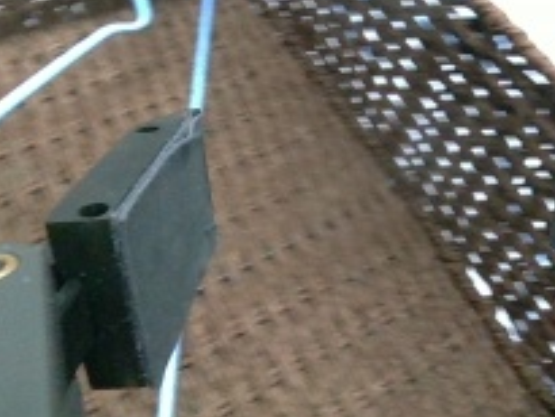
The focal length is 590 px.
Checking: how far is the surface at <445, 399> from my camera right now? Answer in cm.

23.2 centimetres

the surface at <58, 106> vs the surface at <480, 166>, which is further away

the surface at <58, 106>

Need the farther of the surface at <320, 136> and the surface at <323, 375> from the camera.

the surface at <320, 136>

How far back from the lens is the surface at <534, 199>? Answer in cm.

20.7 centimetres

I'd like the distance from the camera to the surface at <445, 220>. Answer in cm.

26.3 centimetres

Length of the straight line joining the surface at <58, 106> and the surface at <323, 375>? Answer in cm.

17.7 centimetres

